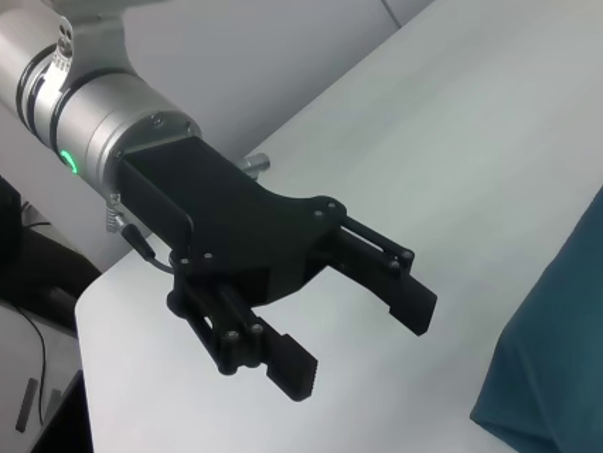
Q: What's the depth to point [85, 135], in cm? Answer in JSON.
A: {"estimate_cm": 40.8}
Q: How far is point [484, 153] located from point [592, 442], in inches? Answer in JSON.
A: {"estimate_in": 11.6}
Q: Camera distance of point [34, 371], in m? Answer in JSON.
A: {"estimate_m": 1.746}
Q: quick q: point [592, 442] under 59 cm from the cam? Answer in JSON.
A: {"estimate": true}
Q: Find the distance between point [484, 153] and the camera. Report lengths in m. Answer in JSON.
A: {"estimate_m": 0.588}
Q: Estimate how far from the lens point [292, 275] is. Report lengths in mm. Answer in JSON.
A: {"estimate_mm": 367}
